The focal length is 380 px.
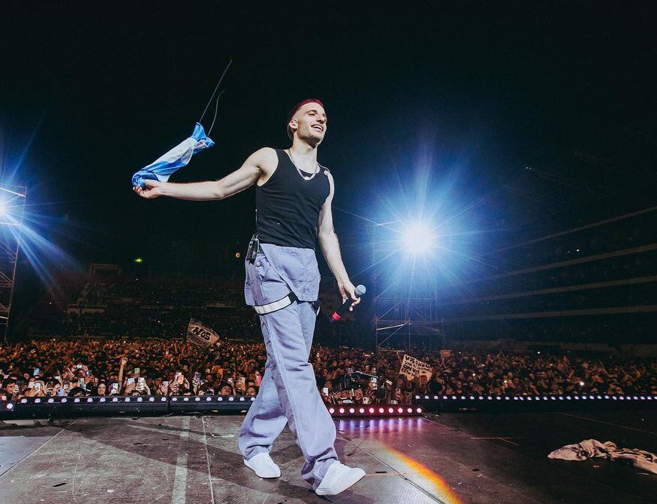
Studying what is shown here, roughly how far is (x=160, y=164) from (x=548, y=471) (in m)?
3.38

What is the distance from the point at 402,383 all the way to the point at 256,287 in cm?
768

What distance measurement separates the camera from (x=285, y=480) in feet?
7.50

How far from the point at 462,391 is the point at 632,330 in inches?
816

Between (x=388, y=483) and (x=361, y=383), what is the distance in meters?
6.88

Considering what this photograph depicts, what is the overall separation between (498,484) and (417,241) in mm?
26547

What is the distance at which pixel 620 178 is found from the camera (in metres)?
24.5

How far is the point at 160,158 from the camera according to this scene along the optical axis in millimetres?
2329

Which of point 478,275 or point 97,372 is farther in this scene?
point 478,275

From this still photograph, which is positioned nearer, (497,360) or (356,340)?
(497,360)

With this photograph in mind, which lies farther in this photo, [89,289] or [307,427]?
[89,289]

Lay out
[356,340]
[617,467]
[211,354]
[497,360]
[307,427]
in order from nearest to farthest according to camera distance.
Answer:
[307,427] < [617,467] < [211,354] < [497,360] < [356,340]

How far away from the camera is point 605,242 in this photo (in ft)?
86.8

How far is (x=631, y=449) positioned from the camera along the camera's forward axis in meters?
3.44

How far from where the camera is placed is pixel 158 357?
1065 cm

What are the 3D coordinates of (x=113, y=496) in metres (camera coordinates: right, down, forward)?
(-1.11, 1.26, 1.89)

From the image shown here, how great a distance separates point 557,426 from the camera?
181 inches

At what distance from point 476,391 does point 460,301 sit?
110ft

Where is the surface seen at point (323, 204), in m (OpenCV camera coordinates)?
(-0.04, -0.34, 2.70)

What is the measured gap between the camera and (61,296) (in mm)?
30746

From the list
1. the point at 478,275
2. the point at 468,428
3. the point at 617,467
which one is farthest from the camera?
the point at 478,275

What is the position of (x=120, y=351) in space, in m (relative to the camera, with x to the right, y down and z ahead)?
(-7.08, 3.37, 12.50)

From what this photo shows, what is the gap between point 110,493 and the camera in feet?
6.33
